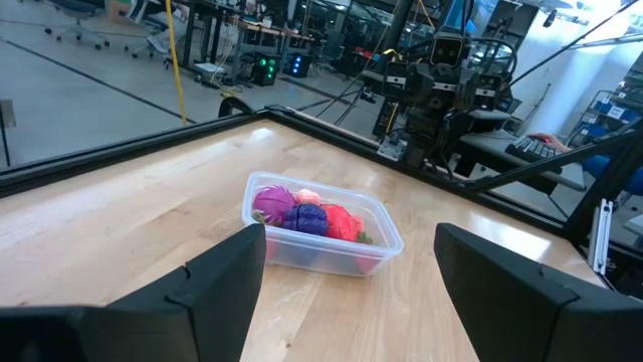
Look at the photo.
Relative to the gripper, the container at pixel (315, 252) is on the left.
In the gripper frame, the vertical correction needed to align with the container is 122 mm down.
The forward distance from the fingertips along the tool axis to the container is 189 mm.
